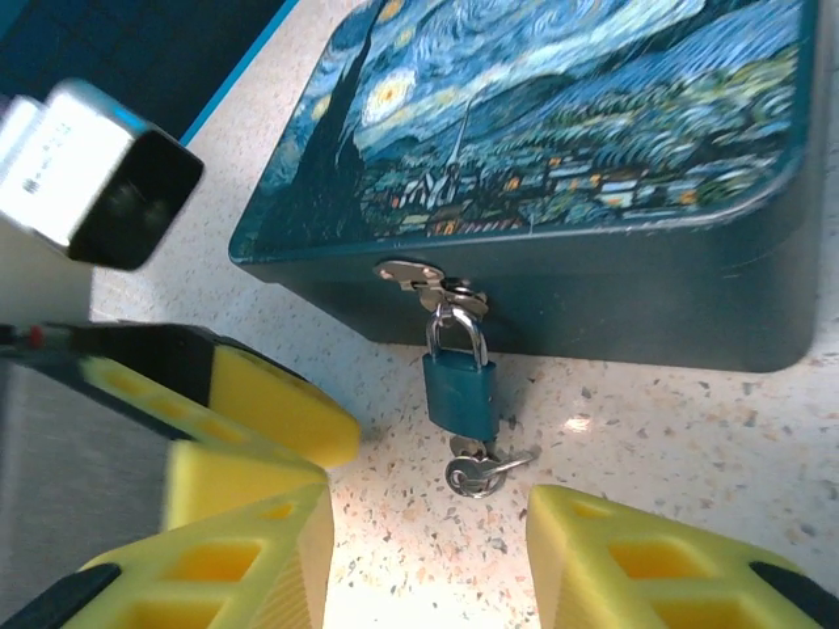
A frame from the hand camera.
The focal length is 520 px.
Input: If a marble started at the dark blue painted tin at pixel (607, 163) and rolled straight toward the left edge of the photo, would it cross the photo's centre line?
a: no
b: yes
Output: b
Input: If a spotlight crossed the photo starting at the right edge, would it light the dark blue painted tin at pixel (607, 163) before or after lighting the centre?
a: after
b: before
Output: b
